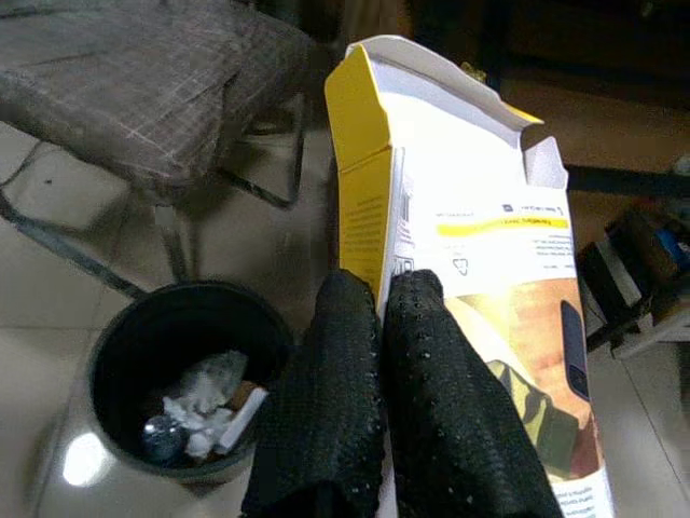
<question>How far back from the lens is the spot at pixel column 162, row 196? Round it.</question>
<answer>51cm</answer>
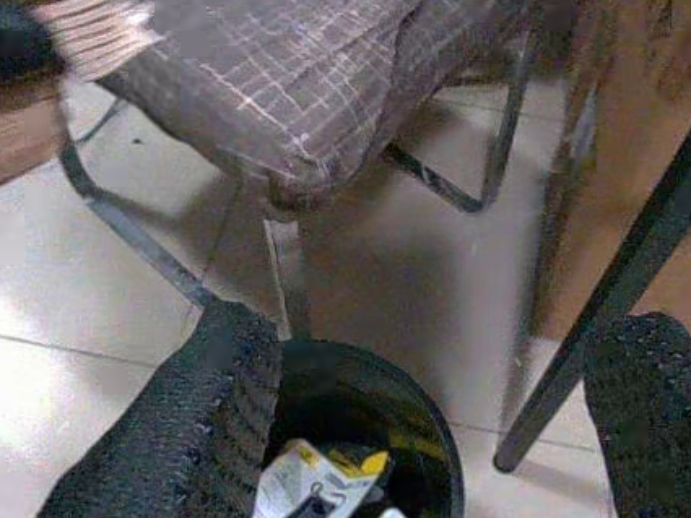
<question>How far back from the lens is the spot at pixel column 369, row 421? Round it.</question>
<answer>63cm</answer>
